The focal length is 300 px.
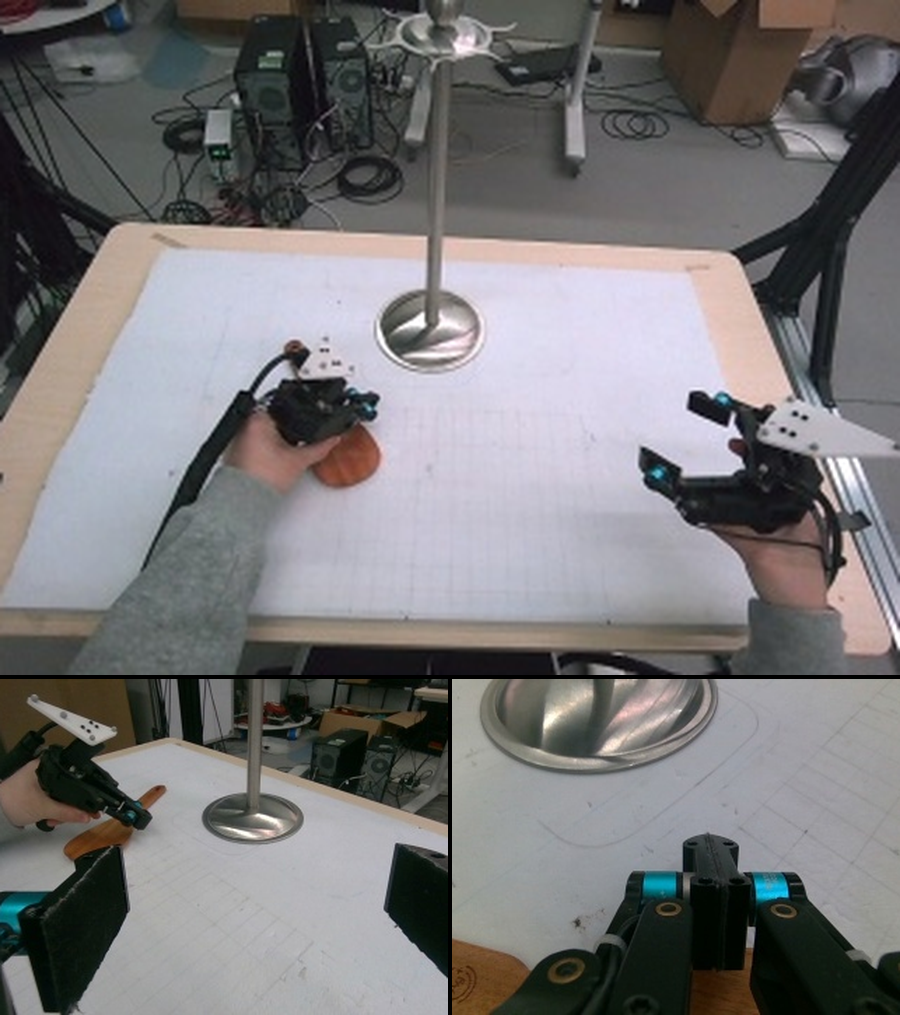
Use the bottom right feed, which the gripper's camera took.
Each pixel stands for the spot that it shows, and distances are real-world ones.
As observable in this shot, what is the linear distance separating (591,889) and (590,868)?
0.033ft

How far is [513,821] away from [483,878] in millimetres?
30

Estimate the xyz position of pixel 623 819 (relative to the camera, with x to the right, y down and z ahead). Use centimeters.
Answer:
(-2.5, -1.3, 14.5)

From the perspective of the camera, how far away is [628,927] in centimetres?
6.6

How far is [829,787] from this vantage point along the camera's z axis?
0.518 ft

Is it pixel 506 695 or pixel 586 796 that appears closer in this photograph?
pixel 586 796

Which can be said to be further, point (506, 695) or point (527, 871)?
point (506, 695)

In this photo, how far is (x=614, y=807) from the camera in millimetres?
149

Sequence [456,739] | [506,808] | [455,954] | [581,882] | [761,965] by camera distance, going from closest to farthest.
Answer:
1. [761,965]
2. [455,954]
3. [581,882]
4. [506,808]
5. [456,739]

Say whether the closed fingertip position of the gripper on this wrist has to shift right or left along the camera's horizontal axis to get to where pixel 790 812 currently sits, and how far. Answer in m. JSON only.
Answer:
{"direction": "right", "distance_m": 0.045}

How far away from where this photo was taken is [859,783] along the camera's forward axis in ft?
0.52

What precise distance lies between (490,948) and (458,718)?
150 millimetres

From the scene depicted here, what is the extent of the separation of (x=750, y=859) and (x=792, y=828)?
0.03 meters

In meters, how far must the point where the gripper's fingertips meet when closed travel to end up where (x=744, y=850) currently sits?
0.03

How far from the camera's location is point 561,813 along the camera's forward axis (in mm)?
146

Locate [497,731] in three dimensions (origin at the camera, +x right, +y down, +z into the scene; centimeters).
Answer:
(-10.1, -6.6, 17.2)

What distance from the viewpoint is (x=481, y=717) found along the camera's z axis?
180 millimetres

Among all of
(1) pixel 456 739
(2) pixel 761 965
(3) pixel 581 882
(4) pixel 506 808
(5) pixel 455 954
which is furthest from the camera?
(1) pixel 456 739

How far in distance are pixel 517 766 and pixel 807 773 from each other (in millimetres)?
156

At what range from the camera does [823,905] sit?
12.3 centimetres

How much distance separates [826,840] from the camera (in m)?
0.14

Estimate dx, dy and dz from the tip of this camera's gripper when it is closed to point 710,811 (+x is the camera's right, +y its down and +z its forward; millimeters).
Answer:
(6, -25, 35)

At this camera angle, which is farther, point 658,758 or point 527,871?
point 658,758

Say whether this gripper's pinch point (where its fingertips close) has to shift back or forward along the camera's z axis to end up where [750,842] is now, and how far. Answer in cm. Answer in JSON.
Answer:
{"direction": "forward", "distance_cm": 2.6}

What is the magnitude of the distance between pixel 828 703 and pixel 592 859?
0.18m

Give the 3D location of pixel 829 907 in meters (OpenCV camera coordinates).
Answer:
(0.062, 0.025, 0.123)

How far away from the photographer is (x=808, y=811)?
14.9 centimetres
